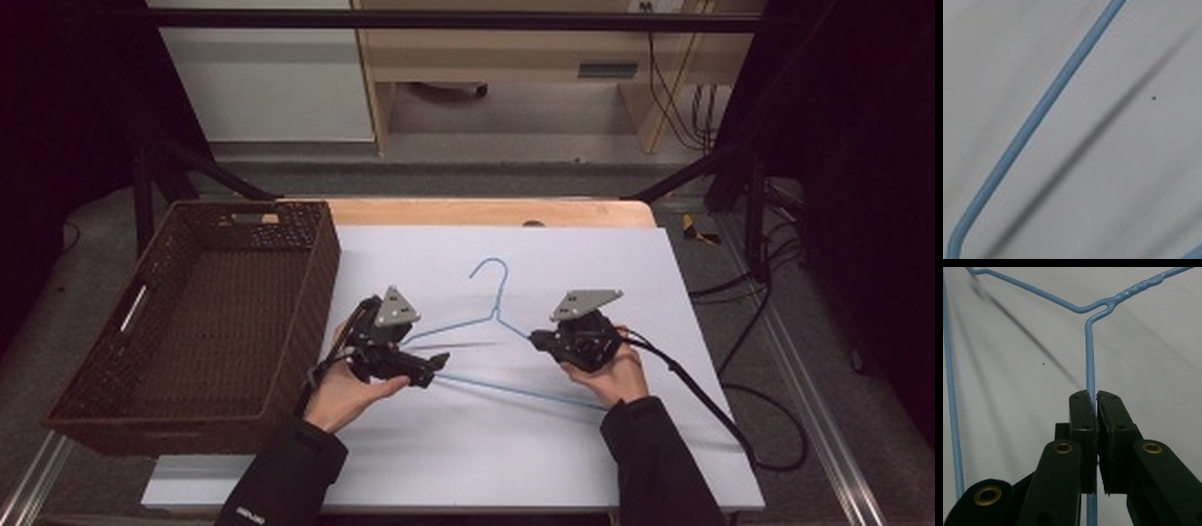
Along the camera's viewing axis, pixel column 1092, row 241 is 19 cm out.
Relative to the camera, pixel column 1085, row 246 sits at a depth of 19 cm.
Relative to the camera, pixel column 1032, row 227 sits at a depth of 20 cm.
The scene depth at pixel column 1004, row 112 is 22 cm.
The distance of pixel column 1004, row 112 from pixel column 1154, row 31 is about 8 cm.
Between pixel column 1092, row 241 and pixel column 1034, row 174, the distance is 4 cm.
